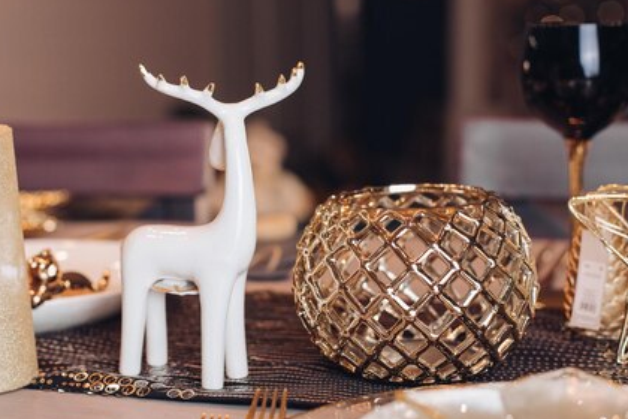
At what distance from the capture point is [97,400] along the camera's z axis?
749 mm

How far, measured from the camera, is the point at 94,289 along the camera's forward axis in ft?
3.33

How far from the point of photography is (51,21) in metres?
4.04

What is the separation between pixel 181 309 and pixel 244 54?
5.62 meters

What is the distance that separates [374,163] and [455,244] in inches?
274

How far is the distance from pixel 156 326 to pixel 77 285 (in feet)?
0.72

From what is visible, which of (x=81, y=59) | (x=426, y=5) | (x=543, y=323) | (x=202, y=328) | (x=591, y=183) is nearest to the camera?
(x=202, y=328)

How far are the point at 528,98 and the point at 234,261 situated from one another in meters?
0.36

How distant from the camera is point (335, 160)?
5.33 metres

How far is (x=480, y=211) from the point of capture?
76cm

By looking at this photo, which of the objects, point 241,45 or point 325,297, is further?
point 241,45

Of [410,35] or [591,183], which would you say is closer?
[591,183]

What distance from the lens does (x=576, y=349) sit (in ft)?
2.87

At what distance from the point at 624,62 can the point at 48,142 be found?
1.14 m

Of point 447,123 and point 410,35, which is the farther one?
point 410,35

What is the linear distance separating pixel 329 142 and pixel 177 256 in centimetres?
704

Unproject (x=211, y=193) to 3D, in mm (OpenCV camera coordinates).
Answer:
(-176, -27, 1851)

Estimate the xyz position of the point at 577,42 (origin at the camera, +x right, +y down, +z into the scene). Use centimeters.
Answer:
(22, -14, 91)

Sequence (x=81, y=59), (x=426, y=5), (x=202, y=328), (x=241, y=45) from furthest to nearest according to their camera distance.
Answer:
(x=426, y=5) → (x=241, y=45) → (x=81, y=59) → (x=202, y=328)

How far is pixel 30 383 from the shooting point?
78 centimetres

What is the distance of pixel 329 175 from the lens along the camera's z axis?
15.0 feet

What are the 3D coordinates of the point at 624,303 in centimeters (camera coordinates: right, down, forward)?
(26, 8, 90)

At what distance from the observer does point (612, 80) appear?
3.03 ft
